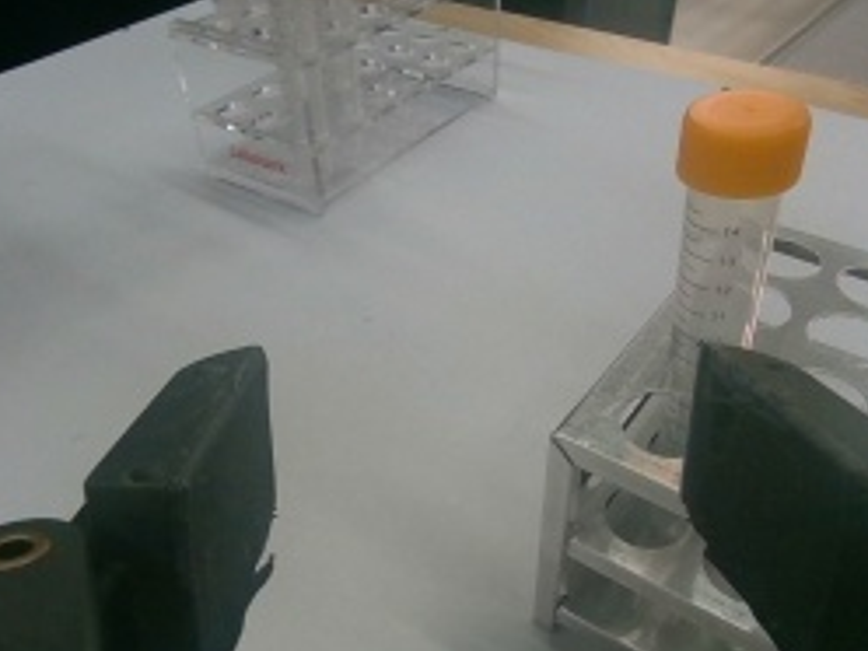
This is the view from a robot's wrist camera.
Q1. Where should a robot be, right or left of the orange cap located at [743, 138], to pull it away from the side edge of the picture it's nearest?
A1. Left.

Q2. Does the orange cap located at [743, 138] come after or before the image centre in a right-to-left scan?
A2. Before.

